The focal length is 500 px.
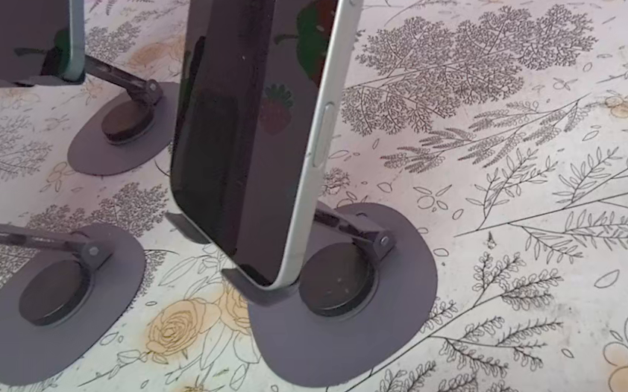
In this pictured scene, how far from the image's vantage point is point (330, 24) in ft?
0.422

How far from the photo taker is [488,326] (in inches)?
7.28

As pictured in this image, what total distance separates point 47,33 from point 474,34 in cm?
23.4

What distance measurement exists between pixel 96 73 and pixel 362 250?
21.5 centimetres

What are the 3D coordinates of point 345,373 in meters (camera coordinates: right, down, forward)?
(0.013, 0.066, 0.197)

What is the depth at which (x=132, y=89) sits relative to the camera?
14.51 inches

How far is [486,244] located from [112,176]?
23.6 centimetres

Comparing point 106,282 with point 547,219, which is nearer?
point 547,219

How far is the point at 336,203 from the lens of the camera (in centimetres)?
25.7

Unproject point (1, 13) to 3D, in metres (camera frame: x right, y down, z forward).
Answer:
(-0.163, -0.092, 0.318)

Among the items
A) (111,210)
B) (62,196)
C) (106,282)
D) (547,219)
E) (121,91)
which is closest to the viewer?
(547,219)

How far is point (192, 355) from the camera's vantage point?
231 millimetres

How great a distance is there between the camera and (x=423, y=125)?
10.63 inches

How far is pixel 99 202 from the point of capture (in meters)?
0.328

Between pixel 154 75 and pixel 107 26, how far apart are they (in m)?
0.117

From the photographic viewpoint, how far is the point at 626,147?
211 millimetres

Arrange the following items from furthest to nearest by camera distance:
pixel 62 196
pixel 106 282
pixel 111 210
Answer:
pixel 62 196
pixel 111 210
pixel 106 282

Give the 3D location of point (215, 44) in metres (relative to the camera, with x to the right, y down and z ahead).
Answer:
(-0.029, -0.045, 0.172)

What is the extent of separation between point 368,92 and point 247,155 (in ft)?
0.521

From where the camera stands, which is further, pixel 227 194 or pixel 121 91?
pixel 121 91

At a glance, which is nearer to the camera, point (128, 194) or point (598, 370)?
point (598, 370)

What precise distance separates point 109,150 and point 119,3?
0.698ft

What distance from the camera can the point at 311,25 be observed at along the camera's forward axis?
13.4 centimetres
